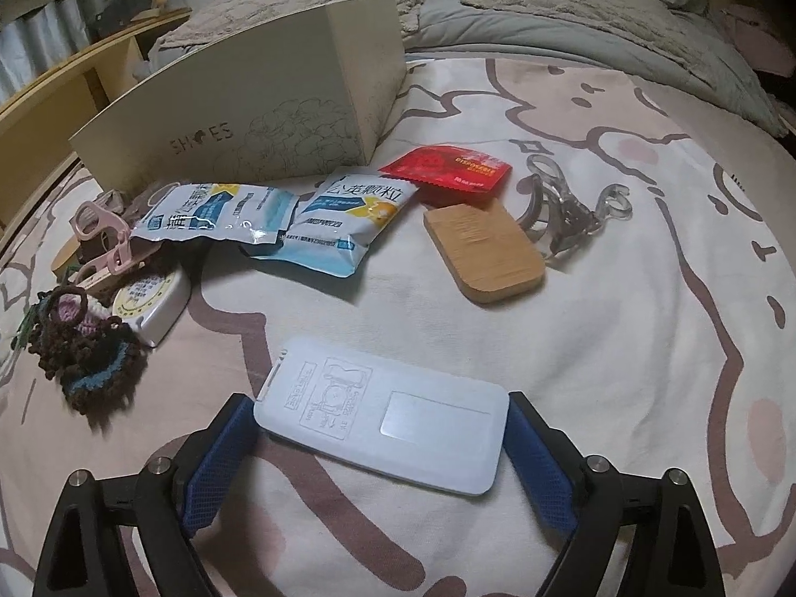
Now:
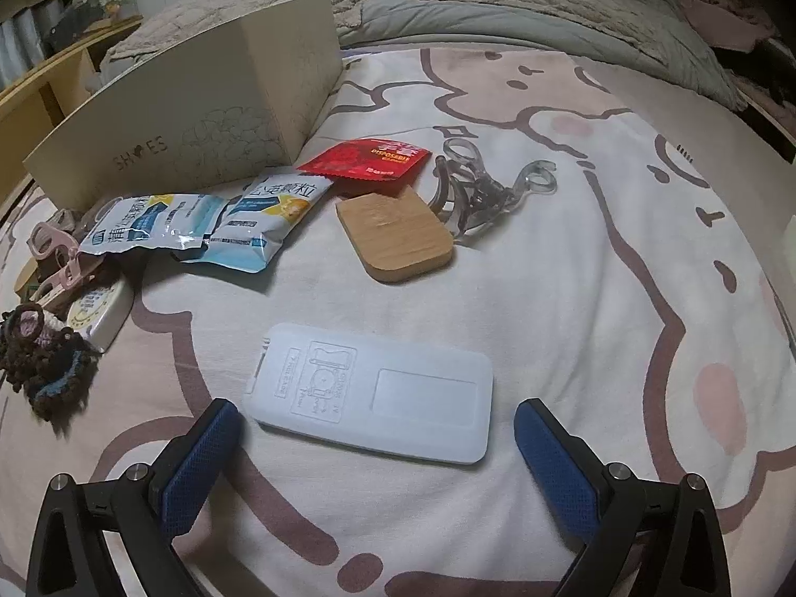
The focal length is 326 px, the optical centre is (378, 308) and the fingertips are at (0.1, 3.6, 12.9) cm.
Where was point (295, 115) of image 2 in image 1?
[369, 115]
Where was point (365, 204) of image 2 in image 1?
[455, 216]
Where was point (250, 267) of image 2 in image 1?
[336, 270]
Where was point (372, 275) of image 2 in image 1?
[467, 294]
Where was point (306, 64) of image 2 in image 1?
[378, 64]
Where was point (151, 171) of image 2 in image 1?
[208, 158]
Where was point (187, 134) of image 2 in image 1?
[255, 122]
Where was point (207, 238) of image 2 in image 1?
[283, 234]
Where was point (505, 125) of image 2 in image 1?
[577, 144]
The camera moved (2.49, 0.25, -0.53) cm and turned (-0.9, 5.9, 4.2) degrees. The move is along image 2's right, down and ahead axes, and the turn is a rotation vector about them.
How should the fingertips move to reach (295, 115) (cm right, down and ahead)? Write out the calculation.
In image 1: (369, 115)
Lens distortion: too large to triangulate
Depth by eye ≈ 20.1 cm
Right of the camera ≈ -6.0 cm
Down from the camera ≈ -14.0 cm
Offset = (right, down, depth) - fingertips = (-6.0, -14.0, 20.1) - (0.1, 3.6, 12.9) = (-6.1, -17.6, 7.2) cm
Would closing now pinch that exact spot? no
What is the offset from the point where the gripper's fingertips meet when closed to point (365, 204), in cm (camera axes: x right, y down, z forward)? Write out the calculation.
In image 1: (455, 216)
Lens distortion: too large to triangulate
Depth by eye ≈ 15.7 cm
Right of the camera ≈ -0.7 cm
Down from the camera ≈ -5.2 cm
Offset = (right, down, depth) - fingertips = (-0.7, -5.2, 15.7) - (0.1, 3.6, 12.9) = (-0.8, -8.8, 2.8) cm
Would closing now pinch that exact spot? no
